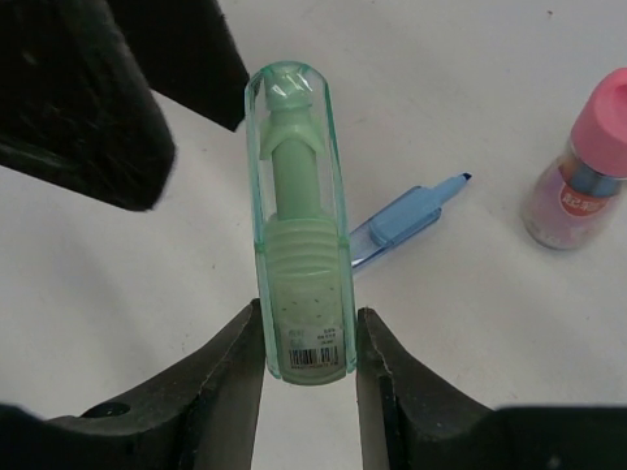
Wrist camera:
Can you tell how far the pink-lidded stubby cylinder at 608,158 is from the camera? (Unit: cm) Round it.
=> 23 cm
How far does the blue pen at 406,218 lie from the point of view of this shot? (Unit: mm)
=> 330 mm
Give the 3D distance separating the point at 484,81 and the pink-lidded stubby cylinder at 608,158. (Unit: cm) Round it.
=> 17 cm
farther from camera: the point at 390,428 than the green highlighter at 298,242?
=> no
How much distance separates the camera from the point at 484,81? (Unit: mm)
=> 384 mm
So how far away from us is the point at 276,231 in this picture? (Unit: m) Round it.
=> 0.13 m
